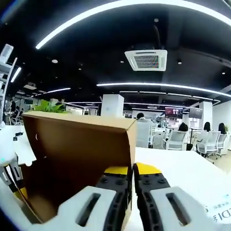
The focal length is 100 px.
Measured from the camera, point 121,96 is 5.3 m away.
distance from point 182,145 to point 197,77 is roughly 2.5 m
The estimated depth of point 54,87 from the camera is 4.5 m.
